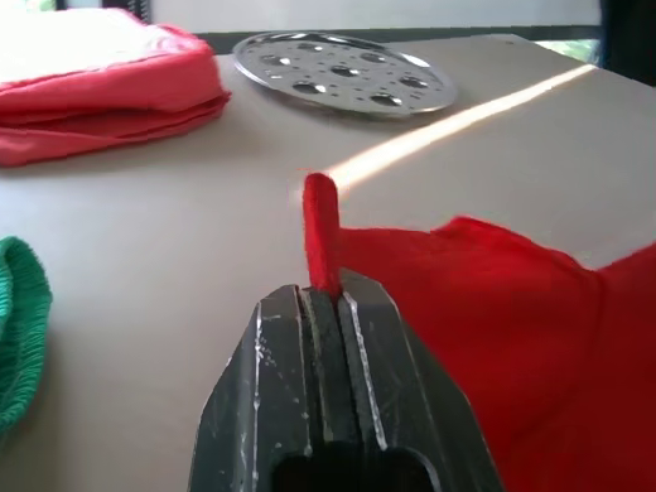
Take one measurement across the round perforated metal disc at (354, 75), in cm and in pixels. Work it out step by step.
True size ≈ 20.8 cm
Endpoints: (233, 51), (456, 95)
Size in pixels = √((456 − 233)² + (95 − 51)²) = 227 px
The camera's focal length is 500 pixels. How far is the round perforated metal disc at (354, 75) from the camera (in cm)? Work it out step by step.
Depth = focal length × true size ÷ size in pixels = 500 × 20.8 ÷ 227 = 45.8 cm
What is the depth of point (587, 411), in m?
0.17
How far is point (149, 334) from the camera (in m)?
0.19
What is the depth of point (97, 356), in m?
0.18
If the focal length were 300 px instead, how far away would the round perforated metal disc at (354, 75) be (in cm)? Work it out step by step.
Depth = focal length × true size ÷ size in pixels = 300 × 20.8 ÷ 227 = 27.5 cm
